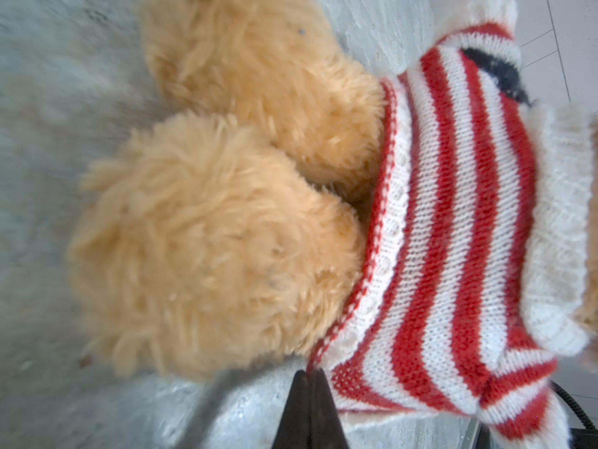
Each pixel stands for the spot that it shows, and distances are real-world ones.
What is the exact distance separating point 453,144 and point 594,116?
4.2 cm

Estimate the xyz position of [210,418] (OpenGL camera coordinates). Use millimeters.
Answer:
(-33, -68, -91)

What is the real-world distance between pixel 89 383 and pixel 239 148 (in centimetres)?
7.6

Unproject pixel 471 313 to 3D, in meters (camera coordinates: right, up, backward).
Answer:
(0.057, -0.028, -0.079)

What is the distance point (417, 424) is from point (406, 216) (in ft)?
0.643

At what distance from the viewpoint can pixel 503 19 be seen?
0.112m

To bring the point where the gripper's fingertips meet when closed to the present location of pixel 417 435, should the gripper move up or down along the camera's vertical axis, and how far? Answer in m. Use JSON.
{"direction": "down", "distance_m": 0.101}

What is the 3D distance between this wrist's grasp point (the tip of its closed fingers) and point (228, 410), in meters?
0.033

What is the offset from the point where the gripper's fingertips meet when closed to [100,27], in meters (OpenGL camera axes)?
(-0.073, 0.121, -0.005)

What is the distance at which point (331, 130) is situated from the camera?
0.086 meters

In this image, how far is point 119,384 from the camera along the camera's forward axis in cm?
7.7

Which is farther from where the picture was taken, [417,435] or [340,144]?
[417,435]

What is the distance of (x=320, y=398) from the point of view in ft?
0.240

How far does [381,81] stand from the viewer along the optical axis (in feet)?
0.306

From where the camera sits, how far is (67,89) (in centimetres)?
8.6

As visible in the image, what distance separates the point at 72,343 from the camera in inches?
2.85

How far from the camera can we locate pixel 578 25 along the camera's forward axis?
1.424 feet

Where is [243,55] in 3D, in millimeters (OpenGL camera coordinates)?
(-15, 44, -74)

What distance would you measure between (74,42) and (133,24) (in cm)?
2.4

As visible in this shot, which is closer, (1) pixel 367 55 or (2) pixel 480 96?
(2) pixel 480 96

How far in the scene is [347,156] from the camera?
0.089 m

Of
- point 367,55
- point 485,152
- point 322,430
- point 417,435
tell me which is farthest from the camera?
point 367,55

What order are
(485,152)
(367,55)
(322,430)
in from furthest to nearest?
(367,55) > (485,152) > (322,430)

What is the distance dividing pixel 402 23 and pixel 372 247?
0.411 m

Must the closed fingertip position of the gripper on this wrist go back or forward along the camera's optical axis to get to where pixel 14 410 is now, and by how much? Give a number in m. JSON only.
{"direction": "back", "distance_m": 0.028}

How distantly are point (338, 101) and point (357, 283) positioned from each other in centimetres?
5.7

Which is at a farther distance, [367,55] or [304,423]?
[367,55]
